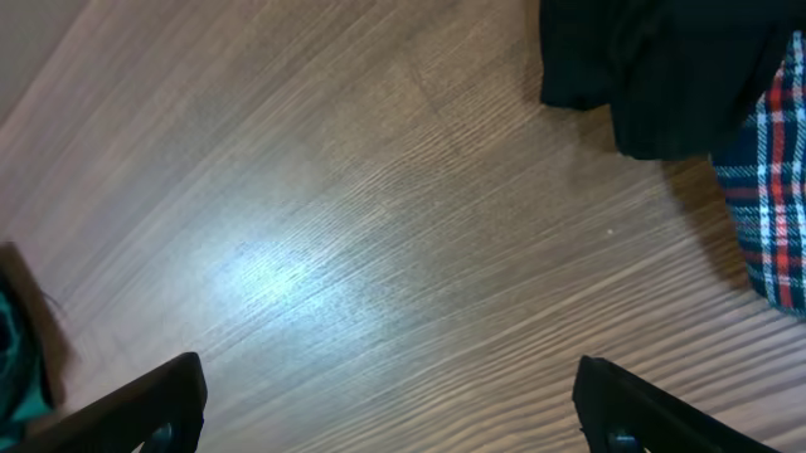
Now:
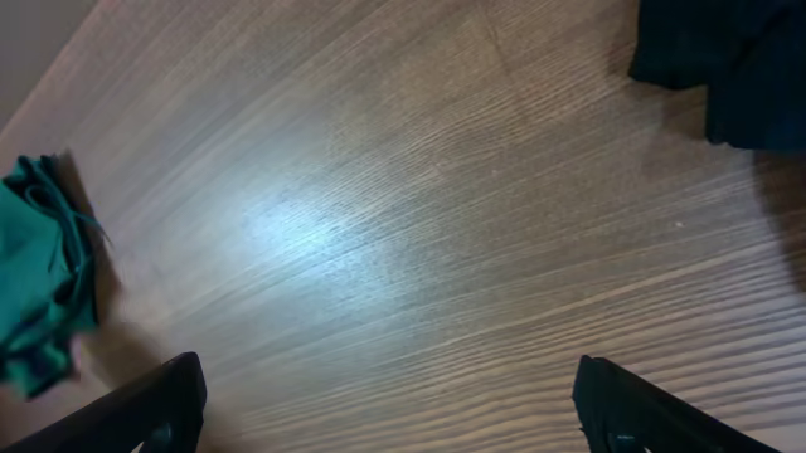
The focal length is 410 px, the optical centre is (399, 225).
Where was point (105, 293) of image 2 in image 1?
[62, 373]
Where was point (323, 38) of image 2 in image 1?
[260, 95]
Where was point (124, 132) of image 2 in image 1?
[71, 206]
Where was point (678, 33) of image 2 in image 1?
[573, 63]
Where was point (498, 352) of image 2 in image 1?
[466, 377]
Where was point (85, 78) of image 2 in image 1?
[26, 157]
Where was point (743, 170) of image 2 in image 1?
[655, 175]
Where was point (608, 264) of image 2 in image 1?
[554, 277]
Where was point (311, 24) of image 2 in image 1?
[247, 83]
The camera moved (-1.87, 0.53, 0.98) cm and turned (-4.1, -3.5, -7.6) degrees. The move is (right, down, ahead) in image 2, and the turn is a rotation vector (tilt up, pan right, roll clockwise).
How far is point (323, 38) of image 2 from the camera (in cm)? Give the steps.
Same point in image 1: (260, 95)
Lens distortion: small
With the camera's turn undone = (260, 95) rotated by (4.1, 3.5, 7.6) degrees = (304, 49)
Parallax in x = 304 − 323 = -19 px
Pixels from centre = 304 − 399 = -95 px
Depth = (focal length × move right − pixels from centre × move ahead) / parallax = (410 × (-1.87) − (-95) × 0.98) / (-19) = (-766.7 − (-93.1)) / (-19) = -673.6 / (-19) = 35.5 cm
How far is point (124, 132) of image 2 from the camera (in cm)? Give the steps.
Same point in image 1: (71, 206)
Lens distortion: small
With the camera's turn undone = (71, 206) rotated by (4.1, 3.5, 7.6) degrees = (114, 138)
Parallax in x = 114 − 124 = -10 px
Pixels from centre = 114 − 399 = -285 px
Depth = (focal length × move right − pixels from centre × move ahead) / parallax = (410 × (-1.87) − (-285) × 0.98) / (-10) = (-766.7 − (-279.3)) / (-10) = -487.4 / (-10) = 48.7 cm
